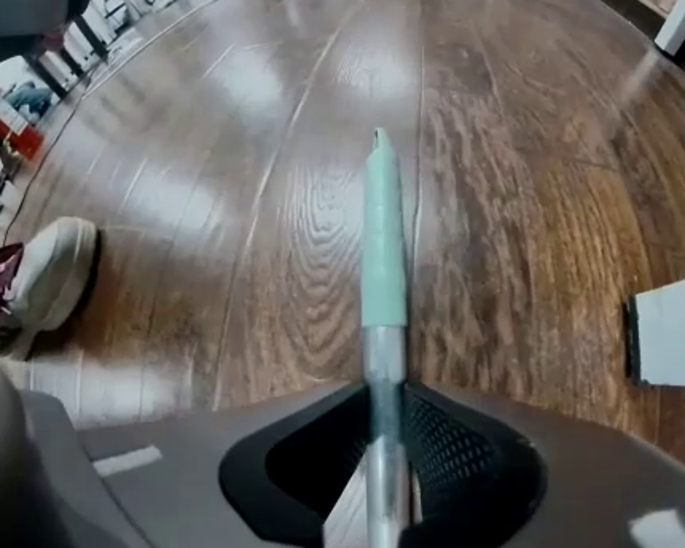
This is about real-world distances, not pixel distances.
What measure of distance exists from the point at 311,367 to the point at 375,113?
177 millimetres

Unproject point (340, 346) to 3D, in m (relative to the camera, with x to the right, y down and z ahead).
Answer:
(-0.002, 0.036, 0.118)

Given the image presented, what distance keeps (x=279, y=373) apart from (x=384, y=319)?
6.2 cm

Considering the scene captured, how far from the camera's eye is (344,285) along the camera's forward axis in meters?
0.126

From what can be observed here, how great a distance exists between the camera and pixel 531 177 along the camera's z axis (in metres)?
0.118

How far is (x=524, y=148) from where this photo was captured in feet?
0.410

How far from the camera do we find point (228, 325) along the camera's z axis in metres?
0.136

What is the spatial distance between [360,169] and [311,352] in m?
0.113

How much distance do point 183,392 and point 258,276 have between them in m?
0.086

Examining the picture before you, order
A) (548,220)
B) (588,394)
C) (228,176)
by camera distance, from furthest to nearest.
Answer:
1. (228,176)
2. (548,220)
3. (588,394)

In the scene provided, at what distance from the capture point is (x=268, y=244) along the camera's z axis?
0.145m

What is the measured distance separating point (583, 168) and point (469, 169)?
0.310 ft

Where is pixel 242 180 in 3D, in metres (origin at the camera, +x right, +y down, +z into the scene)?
(-0.074, -0.066, 0.165)

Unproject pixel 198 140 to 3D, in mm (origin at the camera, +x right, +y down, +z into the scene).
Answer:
(-139, -121, 197)

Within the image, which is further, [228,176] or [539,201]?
[228,176]

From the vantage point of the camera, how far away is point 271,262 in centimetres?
14.1

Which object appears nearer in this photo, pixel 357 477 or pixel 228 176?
pixel 357 477

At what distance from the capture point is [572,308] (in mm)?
93

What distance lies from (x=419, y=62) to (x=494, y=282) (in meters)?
0.217

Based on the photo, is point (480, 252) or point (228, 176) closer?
point (480, 252)

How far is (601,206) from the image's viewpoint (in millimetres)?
100

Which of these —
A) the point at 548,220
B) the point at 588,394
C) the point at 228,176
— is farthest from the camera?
the point at 228,176

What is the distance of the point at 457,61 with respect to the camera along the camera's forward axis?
0.545 ft
